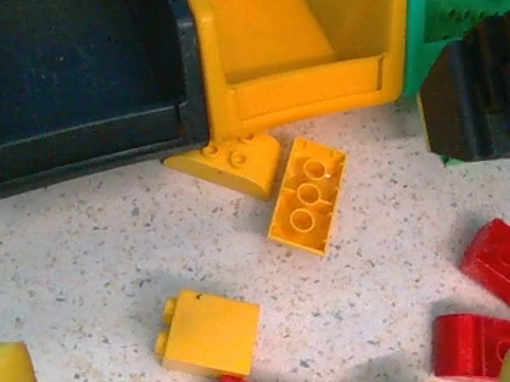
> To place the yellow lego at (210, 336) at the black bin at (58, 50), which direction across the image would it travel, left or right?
Left
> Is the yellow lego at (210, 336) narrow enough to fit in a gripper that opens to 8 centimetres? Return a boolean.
True
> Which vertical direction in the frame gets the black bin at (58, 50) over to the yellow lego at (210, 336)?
Down
